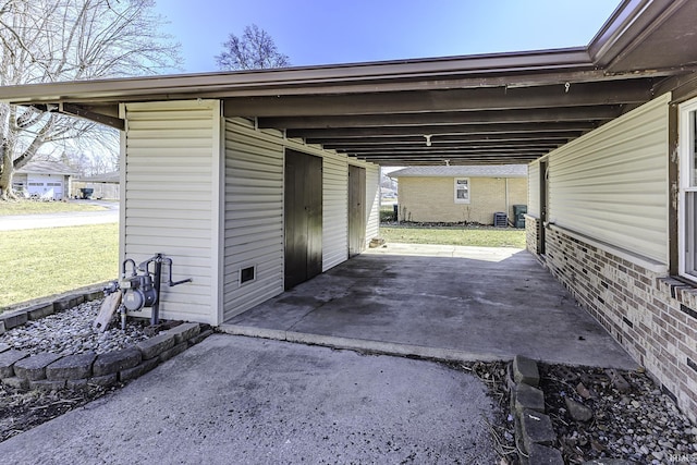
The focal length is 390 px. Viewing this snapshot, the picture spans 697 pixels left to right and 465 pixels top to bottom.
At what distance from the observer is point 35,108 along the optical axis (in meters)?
4.21

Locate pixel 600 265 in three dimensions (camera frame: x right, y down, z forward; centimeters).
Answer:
(281, 36, 429)

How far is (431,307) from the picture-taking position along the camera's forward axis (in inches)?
189

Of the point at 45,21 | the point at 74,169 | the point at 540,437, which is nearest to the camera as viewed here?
the point at 540,437

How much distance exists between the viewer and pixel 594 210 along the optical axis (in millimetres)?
4762

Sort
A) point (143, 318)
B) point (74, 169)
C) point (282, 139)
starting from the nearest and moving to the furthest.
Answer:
point (143, 318), point (282, 139), point (74, 169)

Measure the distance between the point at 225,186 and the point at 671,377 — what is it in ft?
13.6

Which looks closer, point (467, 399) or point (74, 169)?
point (467, 399)

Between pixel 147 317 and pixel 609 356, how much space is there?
179 inches

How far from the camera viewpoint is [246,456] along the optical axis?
2131 millimetres

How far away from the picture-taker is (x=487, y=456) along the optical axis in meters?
2.13

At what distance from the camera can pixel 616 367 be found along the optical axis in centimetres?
309

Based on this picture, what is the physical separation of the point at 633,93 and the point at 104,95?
4.71 metres

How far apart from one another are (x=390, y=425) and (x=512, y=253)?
8181 millimetres

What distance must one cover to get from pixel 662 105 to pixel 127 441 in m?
4.42

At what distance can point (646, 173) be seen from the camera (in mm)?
3299

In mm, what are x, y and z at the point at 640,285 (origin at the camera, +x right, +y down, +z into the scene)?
(2440, 445, 3219)

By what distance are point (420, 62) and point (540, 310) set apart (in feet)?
11.0

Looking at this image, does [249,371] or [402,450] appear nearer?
[402,450]

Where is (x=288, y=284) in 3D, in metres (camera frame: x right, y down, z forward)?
(-0.91, 0.79, 5.79)

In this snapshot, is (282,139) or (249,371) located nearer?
(249,371)

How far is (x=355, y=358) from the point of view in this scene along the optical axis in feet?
11.2

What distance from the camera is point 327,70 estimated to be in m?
3.11
